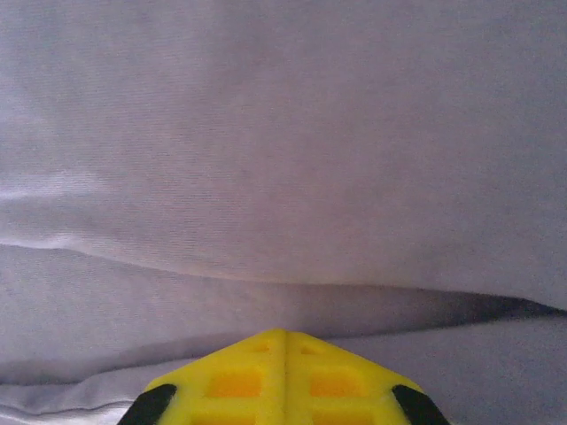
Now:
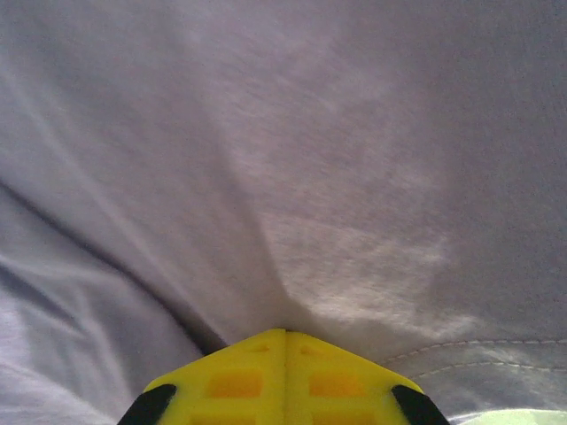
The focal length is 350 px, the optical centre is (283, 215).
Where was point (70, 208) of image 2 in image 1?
hidden
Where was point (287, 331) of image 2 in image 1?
on the gripper
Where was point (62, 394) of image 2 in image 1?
out of view
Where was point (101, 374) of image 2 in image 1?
out of view
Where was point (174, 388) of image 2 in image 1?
on the gripper
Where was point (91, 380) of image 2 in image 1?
out of view
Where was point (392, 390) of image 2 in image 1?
on the gripper
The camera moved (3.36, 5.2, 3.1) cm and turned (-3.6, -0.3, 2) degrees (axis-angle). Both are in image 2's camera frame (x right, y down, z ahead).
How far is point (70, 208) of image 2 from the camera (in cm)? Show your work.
In image 1: hidden, so can't triangulate
Depth by eye ~ 8.5 cm
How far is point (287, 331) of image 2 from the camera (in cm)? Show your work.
In image 1: it moves with the camera, so can't triangulate
Depth by eye ~ 9.1 cm
